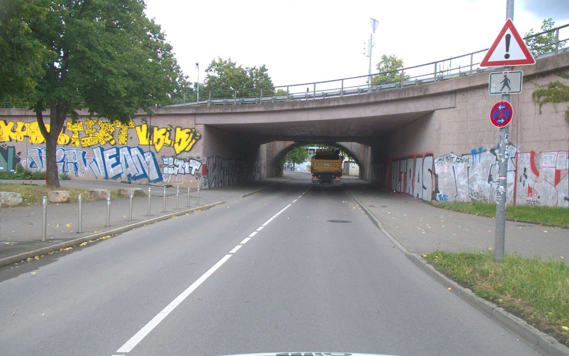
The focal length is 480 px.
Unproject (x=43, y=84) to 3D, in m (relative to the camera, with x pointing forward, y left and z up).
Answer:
(19.39, 9.95, 3.49)

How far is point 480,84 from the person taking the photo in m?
20.9

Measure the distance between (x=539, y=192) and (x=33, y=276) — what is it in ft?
58.1

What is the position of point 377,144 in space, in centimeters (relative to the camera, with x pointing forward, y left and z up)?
(5174, -961, 312)

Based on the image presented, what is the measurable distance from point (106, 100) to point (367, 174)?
50.5m

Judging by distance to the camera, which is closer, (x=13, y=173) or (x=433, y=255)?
(x=433, y=255)

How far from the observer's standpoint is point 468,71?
22949mm

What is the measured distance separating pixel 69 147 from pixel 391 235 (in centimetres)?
3131

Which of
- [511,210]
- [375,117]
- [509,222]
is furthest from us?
[375,117]

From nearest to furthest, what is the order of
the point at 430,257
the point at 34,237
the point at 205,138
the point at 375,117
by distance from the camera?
the point at 430,257 < the point at 34,237 < the point at 375,117 < the point at 205,138

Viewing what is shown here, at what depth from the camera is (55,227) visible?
12331mm

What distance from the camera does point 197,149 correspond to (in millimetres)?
33996

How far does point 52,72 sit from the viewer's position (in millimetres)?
21210

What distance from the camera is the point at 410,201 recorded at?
2513 cm

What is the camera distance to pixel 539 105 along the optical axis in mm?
18661

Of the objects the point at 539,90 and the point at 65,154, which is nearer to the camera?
the point at 539,90

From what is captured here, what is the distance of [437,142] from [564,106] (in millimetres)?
6454

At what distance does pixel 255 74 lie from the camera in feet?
205

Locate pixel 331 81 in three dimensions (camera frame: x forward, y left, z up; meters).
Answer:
(28.54, -2.54, 5.32)

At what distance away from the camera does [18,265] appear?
8.07m

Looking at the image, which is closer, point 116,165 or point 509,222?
point 509,222

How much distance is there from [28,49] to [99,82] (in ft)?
18.4

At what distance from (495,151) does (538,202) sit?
2948mm
